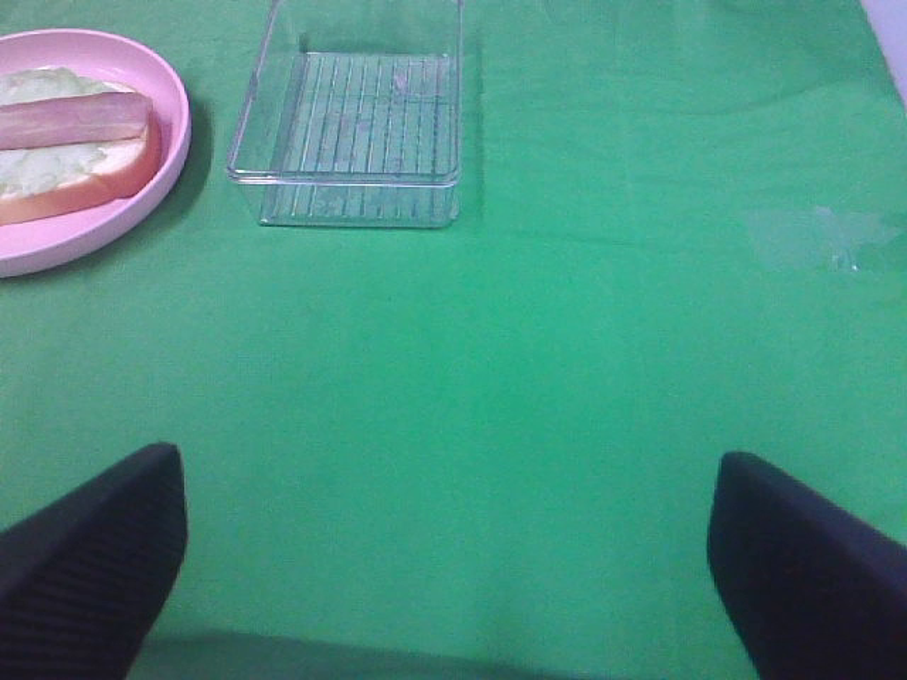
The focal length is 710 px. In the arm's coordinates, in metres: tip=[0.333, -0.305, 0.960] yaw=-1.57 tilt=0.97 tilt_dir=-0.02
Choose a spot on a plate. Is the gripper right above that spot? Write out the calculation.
Plate: pixel (167, 163)
Where the gripper would land: (429, 679)
Offset right in the image ≈ -0.157 m
Offset up in the image ≈ 0.273 m
Image right, in the arm's axes = (cos(yaw), sin(yaw)) = (cos(-1.57), sin(-1.57)) = (0.001, -1.000)
Image up, in the arm's axes = (-sin(yaw), cos(yaw)) = (1.000, 0.001)
Move = offset right × image right + offset up × image up = -0.157 × (0.001, -1.000) + 0.273 × (1.000, 0.001) = (0.273, 0.157) m
Goal = tip + move = (0.333, -0.305) + (0.273, 0.157) = (0.606, -0.148) m
Length of the move = √(0.273² + 0.157²) = 0.315 m
Lined up (within 0.02 m)? 0.315 ≥ 0.02, so no
